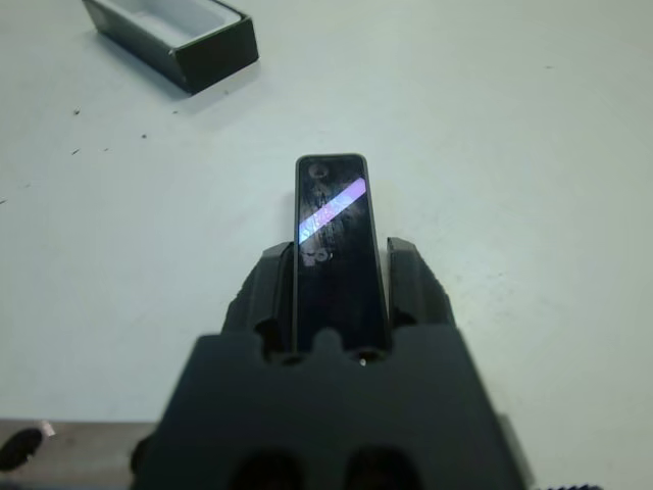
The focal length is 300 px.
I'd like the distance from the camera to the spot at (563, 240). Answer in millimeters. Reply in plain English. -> The distance between the lens and the spot at (563, 240) is 126 millimeters.
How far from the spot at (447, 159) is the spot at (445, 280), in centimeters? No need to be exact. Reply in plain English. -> The estimated distance from the spot at (447, 159) to the spot at (445, 280) is 6 centimeters.
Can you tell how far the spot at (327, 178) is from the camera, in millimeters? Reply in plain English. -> The depth of the spot at (327, 178) is 113 millimeters.
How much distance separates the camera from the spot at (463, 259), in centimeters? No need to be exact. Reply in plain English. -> The depth of the spot at (463, 259) is 12 centimeters.
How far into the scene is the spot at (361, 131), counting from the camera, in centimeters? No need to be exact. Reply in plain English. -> The camera is separated from the spot at (361, 131) by 15 centimeters.
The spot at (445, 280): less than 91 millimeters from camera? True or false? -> False
